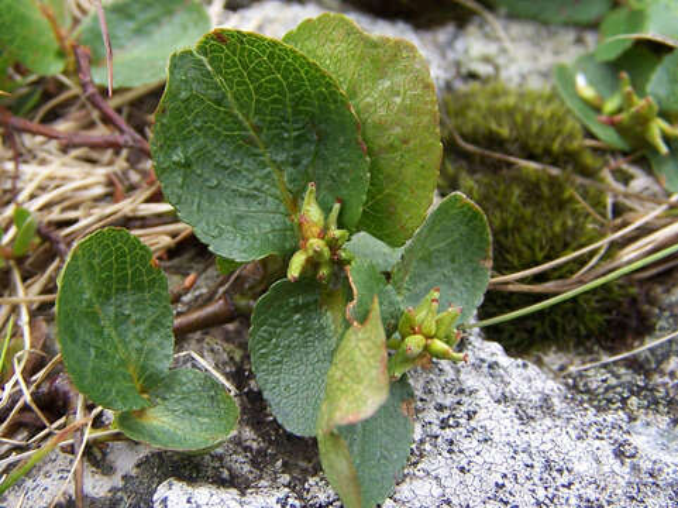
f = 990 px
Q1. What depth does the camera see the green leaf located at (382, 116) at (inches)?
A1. 3 inches

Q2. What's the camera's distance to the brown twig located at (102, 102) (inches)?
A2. 4 inches

